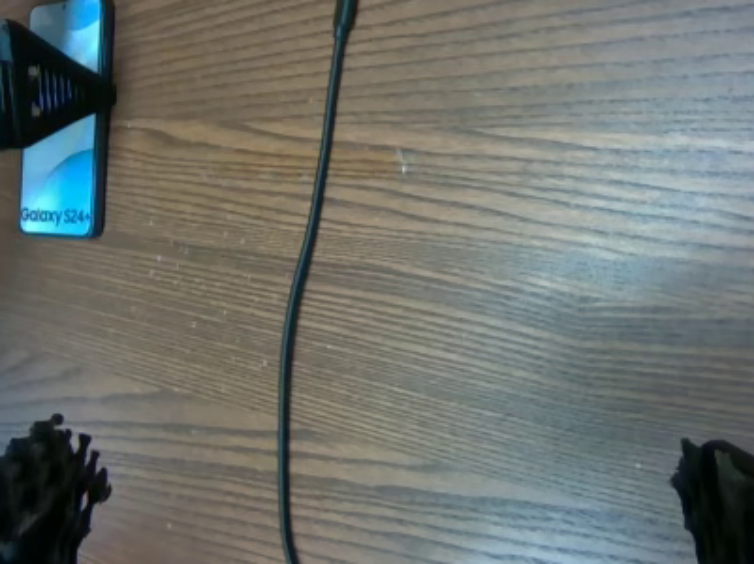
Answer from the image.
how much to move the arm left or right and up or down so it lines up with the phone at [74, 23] Left: 8.3 inches; up: 1.5 inches.
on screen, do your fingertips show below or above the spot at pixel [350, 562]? Above.
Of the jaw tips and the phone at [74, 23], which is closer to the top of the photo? The phone at [74, 23].
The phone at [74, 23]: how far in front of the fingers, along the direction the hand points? 13.5 inches.
